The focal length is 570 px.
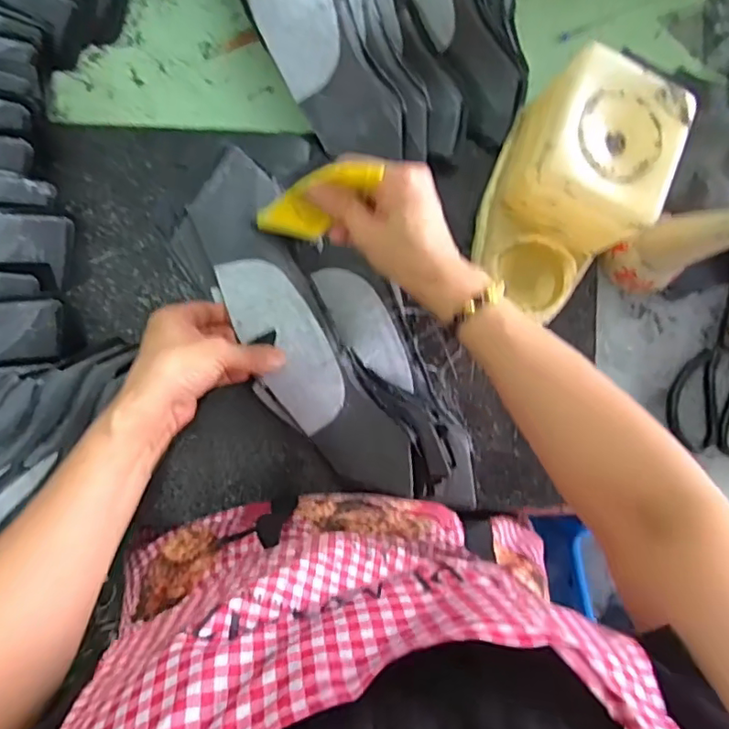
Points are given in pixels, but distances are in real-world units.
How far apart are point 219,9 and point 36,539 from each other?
0.460 metres

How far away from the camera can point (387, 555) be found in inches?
12.66

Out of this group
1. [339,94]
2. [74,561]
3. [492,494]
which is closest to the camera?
[74,561]

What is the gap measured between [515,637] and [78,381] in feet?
1.233

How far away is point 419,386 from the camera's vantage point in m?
0.487

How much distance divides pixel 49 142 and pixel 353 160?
273mm

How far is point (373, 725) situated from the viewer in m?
0.184

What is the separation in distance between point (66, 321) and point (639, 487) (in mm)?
441

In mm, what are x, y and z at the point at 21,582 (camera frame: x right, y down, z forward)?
(-179, 113, 294)

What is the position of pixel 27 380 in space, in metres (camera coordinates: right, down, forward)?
(-0.258, 0.012, 0.433)

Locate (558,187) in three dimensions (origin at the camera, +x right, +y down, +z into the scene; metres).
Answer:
(0.139, -0.128, 0.407)

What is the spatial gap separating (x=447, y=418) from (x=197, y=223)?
0.872 ft

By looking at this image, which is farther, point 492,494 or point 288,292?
point 492,494

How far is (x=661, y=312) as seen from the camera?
1.746ft

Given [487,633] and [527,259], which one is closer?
[487,633]

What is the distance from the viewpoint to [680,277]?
518 mm

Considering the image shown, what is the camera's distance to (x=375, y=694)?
0.624 ft

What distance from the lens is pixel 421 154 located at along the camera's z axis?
481mm

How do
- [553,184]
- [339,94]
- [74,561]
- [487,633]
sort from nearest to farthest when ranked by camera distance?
[487,633] → [74,561] → [553,184] → [339,94]

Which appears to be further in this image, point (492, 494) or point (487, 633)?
point (492, 494)

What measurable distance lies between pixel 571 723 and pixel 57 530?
10.64 inches

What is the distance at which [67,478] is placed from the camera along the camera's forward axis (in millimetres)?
321

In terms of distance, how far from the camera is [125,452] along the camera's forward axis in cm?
34.0
